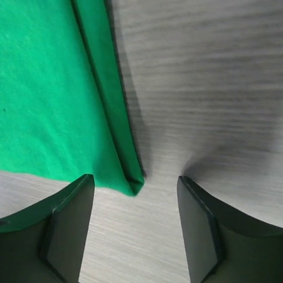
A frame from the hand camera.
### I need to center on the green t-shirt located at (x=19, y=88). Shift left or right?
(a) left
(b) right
a

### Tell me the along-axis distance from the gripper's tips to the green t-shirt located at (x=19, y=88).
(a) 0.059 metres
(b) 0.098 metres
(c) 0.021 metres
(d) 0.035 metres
a

